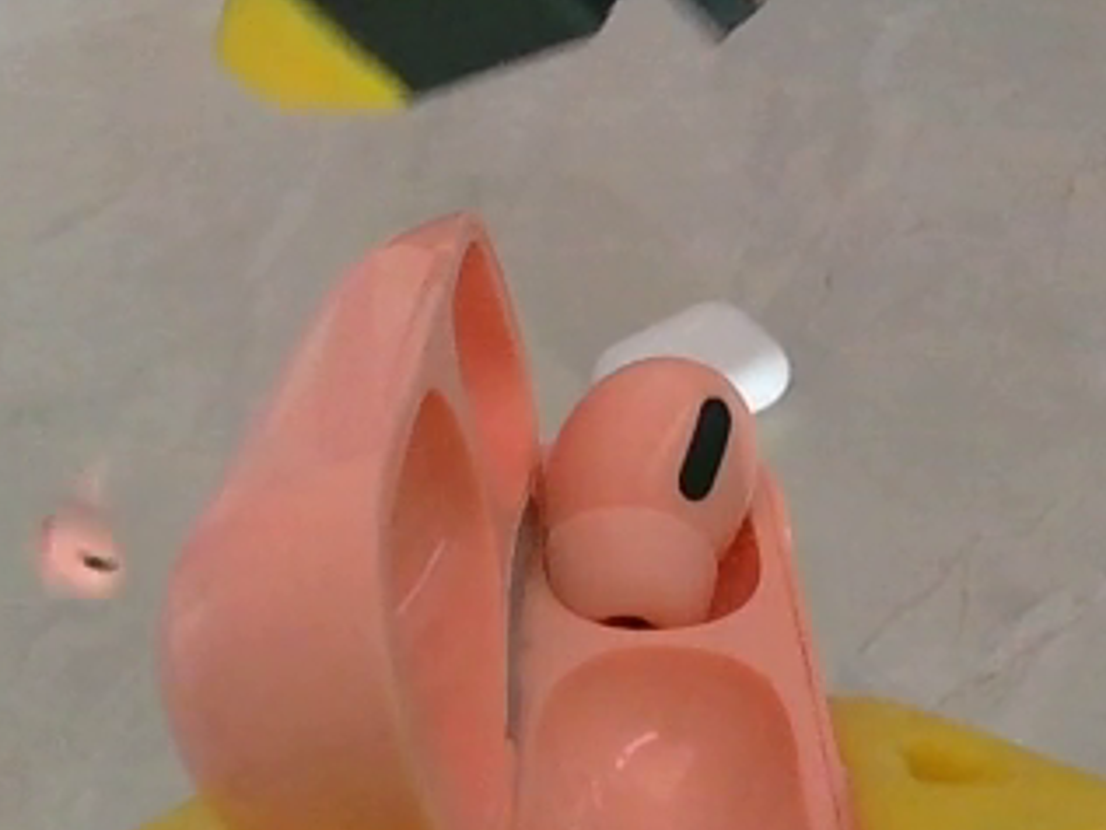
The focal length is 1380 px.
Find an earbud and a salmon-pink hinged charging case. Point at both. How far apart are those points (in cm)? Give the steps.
Earbud: pixel (652, 464), depth ≈ 9.4 cm
Salmon-pink hinged charging case: pixel (628, 796), depth ≈ 7.7 cm
Offset in the image plane ≈ 1.6 cm
Depth offset = 9.4 − 7.7 = 1.7 cm
Total distance = √(offset in the image plane² + depth offset²) = √(1.6² + 1.7²) = 2.3 cm
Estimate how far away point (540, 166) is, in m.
0.556
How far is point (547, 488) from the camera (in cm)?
9.8
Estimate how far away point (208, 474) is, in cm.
42.7
